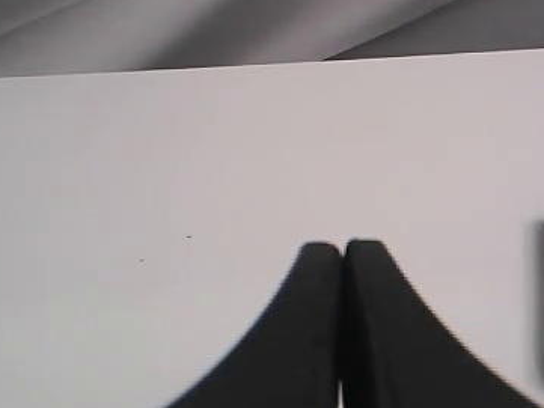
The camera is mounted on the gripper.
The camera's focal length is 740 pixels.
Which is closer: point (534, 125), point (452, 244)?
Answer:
point (452, 244)
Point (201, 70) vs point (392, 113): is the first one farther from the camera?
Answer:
Yes.
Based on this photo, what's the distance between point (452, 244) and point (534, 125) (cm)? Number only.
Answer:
14.6
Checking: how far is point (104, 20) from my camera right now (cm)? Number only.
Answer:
82.9
